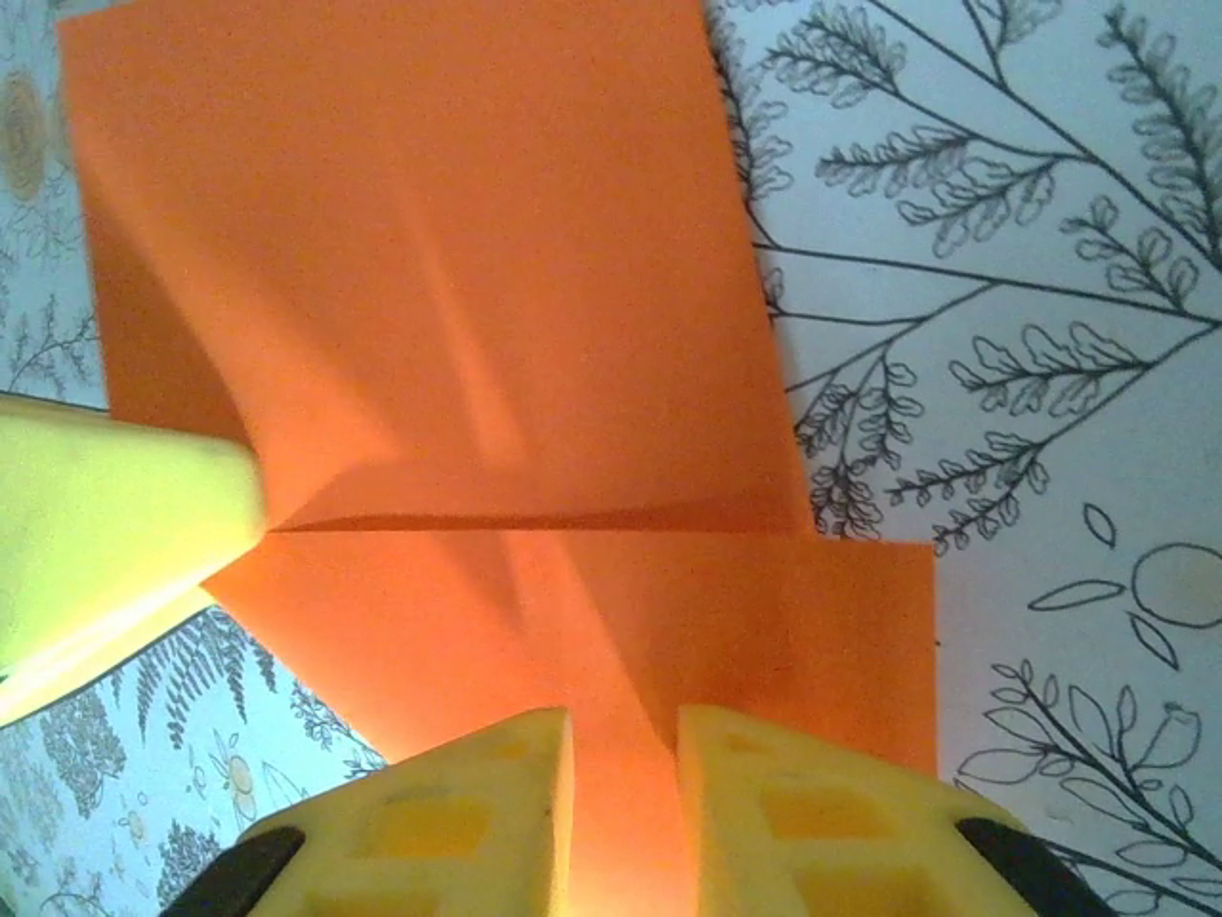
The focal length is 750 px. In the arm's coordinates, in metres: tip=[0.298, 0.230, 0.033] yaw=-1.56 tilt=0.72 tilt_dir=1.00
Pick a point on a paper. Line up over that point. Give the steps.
Paper: at (621, 629)
Where the gripper would land: (678, 708)
Offset right in the picture ≈ -0.010 m
Offset up in the picture ≈ 0.009 m
Picture right, in the arm's axes = (cos(yaw), sin(yaw)) = (cos(-1.56), sin(-1.56)) = (0.011, -1.000)
Picture up, in the arm's axes = (-sin(yaw), cos(yaw)) = (1.000, 0.011)
Move = offset right × picture right + offset up × picture up = -0.010 × (0.011, -1.000) + 0.009 × (1.000, 0.011) = (0.009, 0.010) m
New position = tip + move = (0.298, 0.230) + (0.009, 0.010) = (0.307, 0.240) m
Length of the move = √(0.009² + 0.010²) = 0.013 m
Lined up before the move (within 0.02 m)? 0.013 < 0.02, so yes
